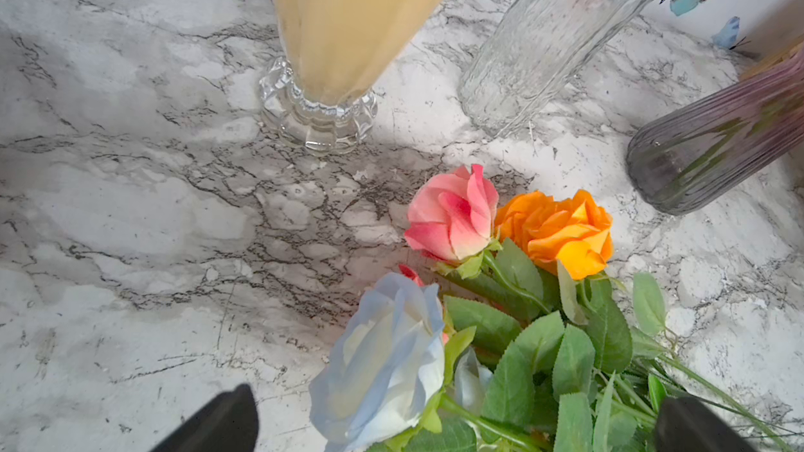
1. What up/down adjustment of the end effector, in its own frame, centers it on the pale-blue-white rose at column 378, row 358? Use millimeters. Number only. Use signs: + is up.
-70
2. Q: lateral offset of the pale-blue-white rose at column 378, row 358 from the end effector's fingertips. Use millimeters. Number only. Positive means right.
-34
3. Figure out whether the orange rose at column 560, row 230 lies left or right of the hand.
right
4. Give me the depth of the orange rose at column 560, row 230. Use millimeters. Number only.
286
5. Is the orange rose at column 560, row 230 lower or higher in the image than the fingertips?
Higher.
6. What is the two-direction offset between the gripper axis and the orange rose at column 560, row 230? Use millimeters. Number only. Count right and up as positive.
[70, -74]
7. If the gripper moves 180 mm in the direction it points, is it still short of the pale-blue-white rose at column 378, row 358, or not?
No.
